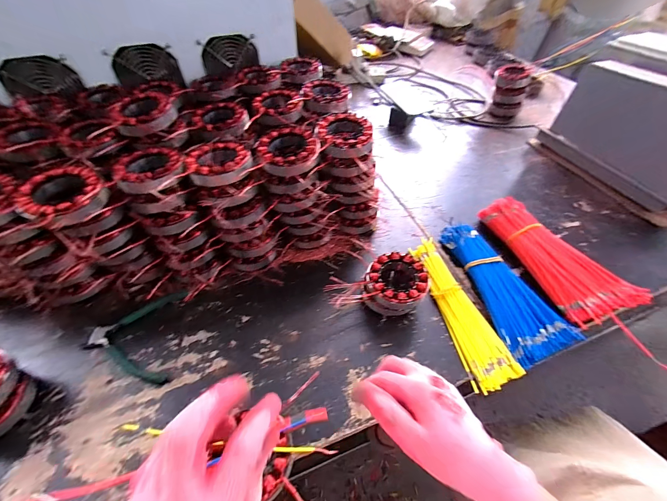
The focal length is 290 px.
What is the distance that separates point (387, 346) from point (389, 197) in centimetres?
32.7

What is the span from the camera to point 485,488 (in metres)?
0.23

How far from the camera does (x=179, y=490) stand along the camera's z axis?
16.0 cm

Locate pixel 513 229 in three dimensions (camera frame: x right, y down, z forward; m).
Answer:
(0.314, -0.037, 0.504)

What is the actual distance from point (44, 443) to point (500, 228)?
0.71m

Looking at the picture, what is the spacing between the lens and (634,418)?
84.1 cm

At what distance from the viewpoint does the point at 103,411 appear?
1.170ft

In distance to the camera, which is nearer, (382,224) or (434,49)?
(382,224)

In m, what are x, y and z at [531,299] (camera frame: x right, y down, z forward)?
(0.296, 0.074, 0.431)

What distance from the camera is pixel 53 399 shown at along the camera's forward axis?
36.5 centimetres

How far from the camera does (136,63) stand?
0.54m

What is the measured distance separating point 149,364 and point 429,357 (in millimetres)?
384

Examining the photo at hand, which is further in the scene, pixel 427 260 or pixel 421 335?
pixel 427 260

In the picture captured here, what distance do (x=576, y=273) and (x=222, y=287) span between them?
0.56 meters

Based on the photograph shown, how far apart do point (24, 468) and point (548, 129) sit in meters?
1.09

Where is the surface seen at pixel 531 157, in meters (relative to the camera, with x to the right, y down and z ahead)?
(0.491, -0.232, 0.717)

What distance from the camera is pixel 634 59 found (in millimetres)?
634

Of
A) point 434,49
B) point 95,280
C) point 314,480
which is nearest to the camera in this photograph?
point 95,280

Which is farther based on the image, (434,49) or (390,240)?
(434,49)

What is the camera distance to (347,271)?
0.50 meters

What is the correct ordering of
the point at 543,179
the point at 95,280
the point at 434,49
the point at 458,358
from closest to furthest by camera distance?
the point at 458,358 < the point at 95,280 < the point at 543,179 < the point at 434,49

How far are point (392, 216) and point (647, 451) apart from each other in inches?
19.01

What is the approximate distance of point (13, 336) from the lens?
432 mm
